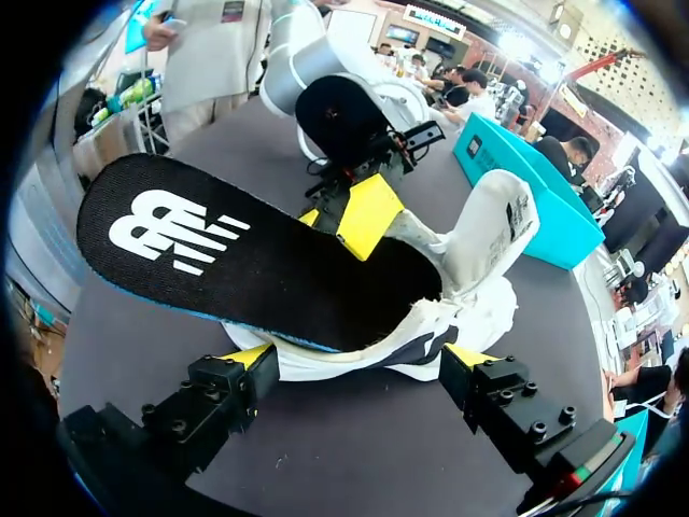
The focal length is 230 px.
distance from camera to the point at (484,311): 17.4 cm.
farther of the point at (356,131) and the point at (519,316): The point at (519,316).
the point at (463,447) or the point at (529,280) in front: The point at (463,447).
